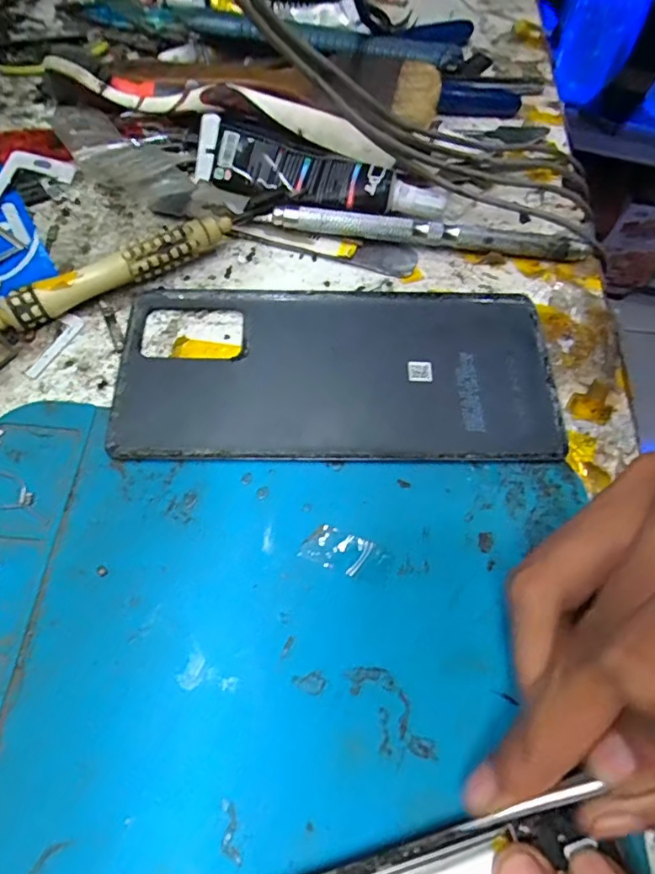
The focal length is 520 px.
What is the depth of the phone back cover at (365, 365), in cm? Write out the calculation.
Opposite edges: (116, 382), (554, 382)
True size ≈ 15.7 cm
Apparent size = 554 − 116 = 438 px
Distance = focal length × true size ÷ apparent size = 520 × 15.7 ÷ 438 = 18.6 cm
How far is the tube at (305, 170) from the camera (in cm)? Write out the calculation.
Opposite edges: (197, 144), (444, 214)
True size ≈ 11.0 cm
Apparent size = √((444 − 197)² + (214 − 144)²) = 257 px
Distance = focal length × true size ÷ apparent size = 520 × 11.0 ÷ 257 = 22.3 cm
